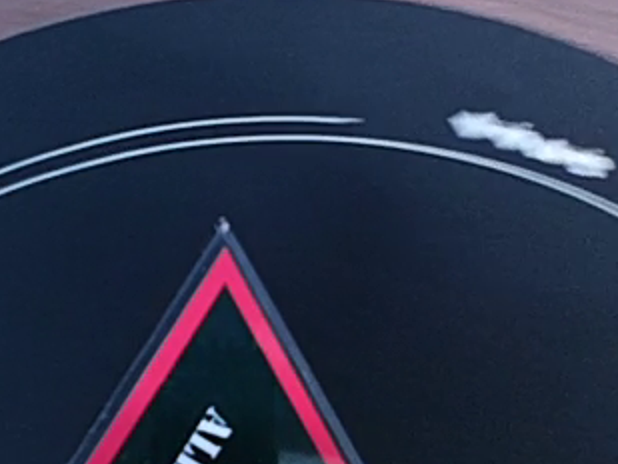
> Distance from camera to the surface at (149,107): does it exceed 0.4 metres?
nope
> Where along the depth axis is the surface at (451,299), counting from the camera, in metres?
0.159 metres
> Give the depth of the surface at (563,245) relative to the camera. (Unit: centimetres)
16.8 centimetres
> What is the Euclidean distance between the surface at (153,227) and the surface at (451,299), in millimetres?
74 millimetres
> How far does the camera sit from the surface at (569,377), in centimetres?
15.3 centimetres
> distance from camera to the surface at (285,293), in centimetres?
15.7 centimetres
